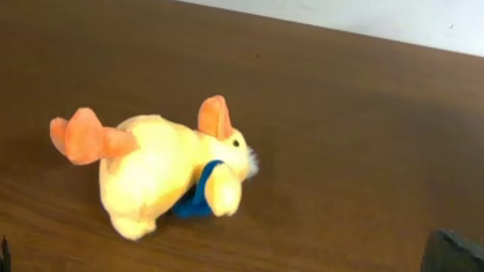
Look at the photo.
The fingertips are sixteen centimetres off the table.
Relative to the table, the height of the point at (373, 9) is four centimetres.
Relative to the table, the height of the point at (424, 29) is two centimetres.
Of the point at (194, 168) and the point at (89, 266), the point at (89, 266) is lower.
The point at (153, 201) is four centimetres above the table.
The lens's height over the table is twenty-four centimetres.
